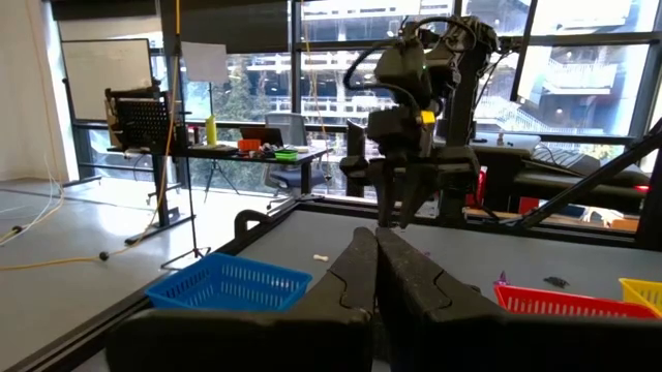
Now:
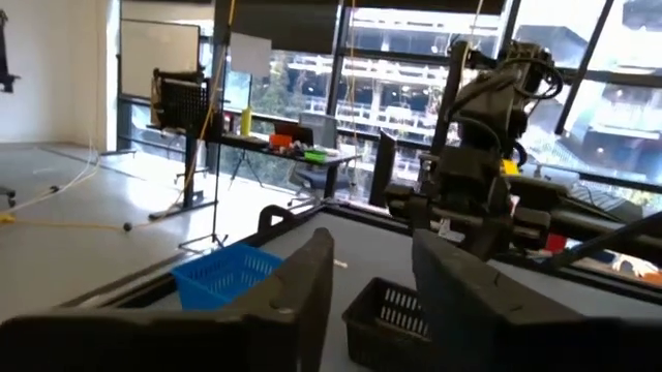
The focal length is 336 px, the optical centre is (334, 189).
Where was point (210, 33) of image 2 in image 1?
[160, 45]
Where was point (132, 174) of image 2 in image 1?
[101, 201]
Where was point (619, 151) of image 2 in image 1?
[575, 110]
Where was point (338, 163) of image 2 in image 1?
[311, 159]
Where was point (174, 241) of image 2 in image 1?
[155, 262]
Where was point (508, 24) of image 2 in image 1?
[456, 0]
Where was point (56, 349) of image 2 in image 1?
on the gripper
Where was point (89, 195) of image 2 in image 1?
[57, 230]
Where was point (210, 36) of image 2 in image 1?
[161, 48]
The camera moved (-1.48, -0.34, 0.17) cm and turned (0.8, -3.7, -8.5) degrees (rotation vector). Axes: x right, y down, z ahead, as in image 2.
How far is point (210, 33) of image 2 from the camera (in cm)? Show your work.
Match in image 1: (160, 45)
Lens distortion: small
Without the rotation = (160, 45) rotated by (-0.8, 3.7, 8.5) degrees = (209, 33)
Shift in x = 209 - 210 = -1 px, too small to triangulate
Depth ≈ 345.0 cm
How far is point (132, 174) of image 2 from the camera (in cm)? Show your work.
Match in image 1: (101, 201)
Lens distortion: small
Without the rotation = (101, 201) rotated by (-0.8, 3.7, 8.5) degrees = (132, 173)
Shift in y = 173 - 174 = -1 px, too small to triangulate
Depth ≈ 363.9 cm
